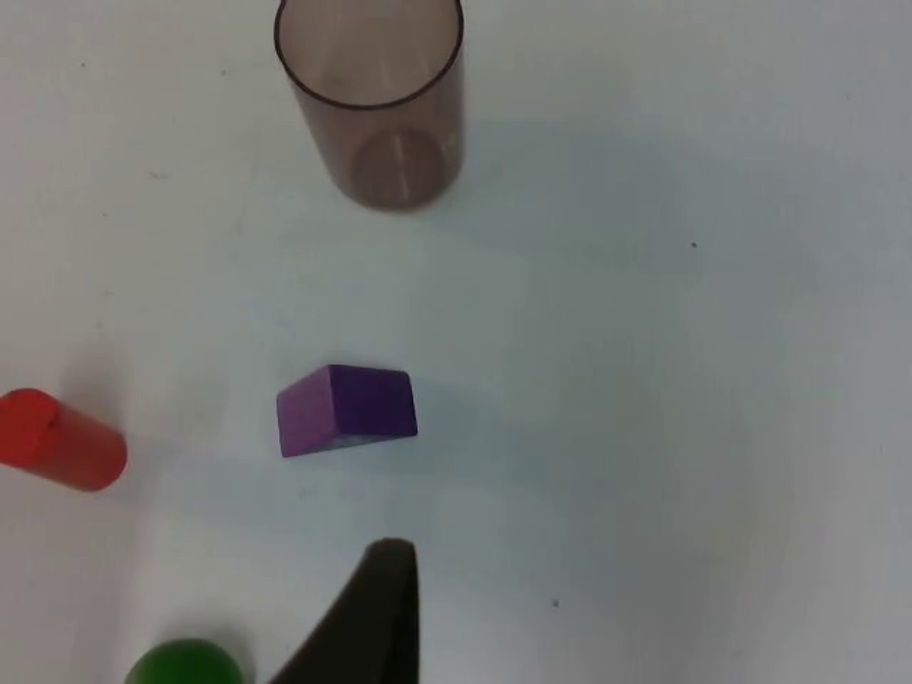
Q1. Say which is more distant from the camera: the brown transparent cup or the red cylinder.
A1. brown transparent cup

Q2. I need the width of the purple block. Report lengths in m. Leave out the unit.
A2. 0.033

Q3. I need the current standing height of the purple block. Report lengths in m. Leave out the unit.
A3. 0.032

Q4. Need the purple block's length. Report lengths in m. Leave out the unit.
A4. 0.057

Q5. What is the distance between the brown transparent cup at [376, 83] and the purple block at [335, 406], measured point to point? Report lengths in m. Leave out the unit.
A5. 0.148

